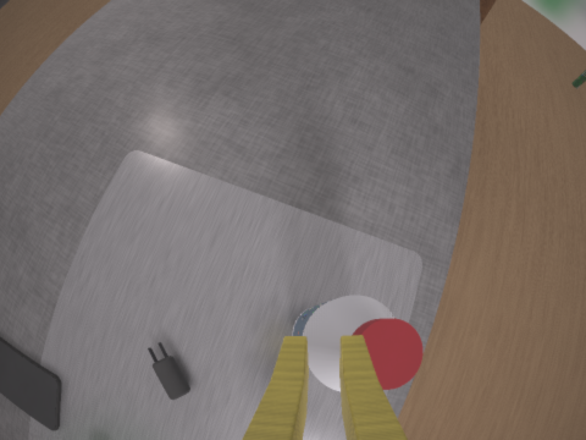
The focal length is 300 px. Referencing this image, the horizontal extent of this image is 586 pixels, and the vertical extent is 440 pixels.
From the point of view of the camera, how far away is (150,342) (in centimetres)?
26.5

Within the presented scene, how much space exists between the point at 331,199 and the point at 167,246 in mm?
184

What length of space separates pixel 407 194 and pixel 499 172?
132.2 cm

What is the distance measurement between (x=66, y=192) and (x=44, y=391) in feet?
0.80

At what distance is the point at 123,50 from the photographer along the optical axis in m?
0.39

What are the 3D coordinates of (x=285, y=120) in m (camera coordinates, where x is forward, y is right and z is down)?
(0.357, -0.011, -0.123)

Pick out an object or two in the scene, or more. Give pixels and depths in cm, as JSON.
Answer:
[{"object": "bottle", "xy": [381, 339], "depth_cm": 10.9}, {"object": "plug", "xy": [170, 375], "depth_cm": 23.5}, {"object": "phone", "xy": [28, 377], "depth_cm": 22.5}]

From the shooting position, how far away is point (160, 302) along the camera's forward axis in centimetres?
27.9

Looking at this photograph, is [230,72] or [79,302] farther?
[230,72]

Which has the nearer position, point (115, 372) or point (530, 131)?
point (115, 372)

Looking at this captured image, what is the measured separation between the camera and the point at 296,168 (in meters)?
0.34

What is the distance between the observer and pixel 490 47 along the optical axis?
1.66 metres

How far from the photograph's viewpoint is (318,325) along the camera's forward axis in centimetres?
15.4

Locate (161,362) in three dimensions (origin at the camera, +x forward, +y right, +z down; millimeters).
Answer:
(238, -123, 130)

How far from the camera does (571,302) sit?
1053 mm

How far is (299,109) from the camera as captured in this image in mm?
364

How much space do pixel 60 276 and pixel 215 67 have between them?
1.121 feet

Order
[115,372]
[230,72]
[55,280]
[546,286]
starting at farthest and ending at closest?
1. [546,286]
2. [230,72]
3. [55,280]
4. [115,372]
